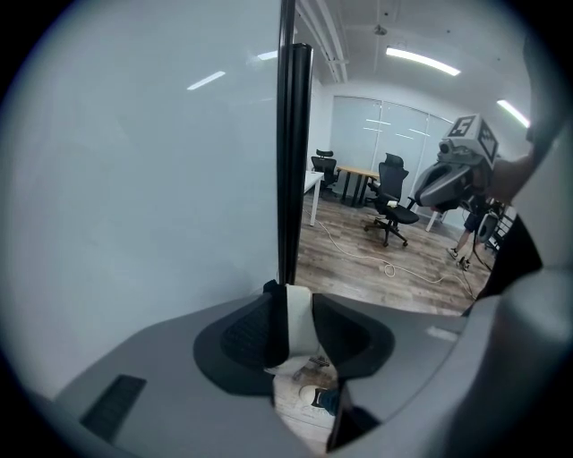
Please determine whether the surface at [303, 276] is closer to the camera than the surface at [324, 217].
Yes

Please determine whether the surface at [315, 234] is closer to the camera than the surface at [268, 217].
No

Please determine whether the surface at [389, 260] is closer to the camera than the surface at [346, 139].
Yes

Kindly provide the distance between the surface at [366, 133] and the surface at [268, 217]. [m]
Roughly 3.72 metres

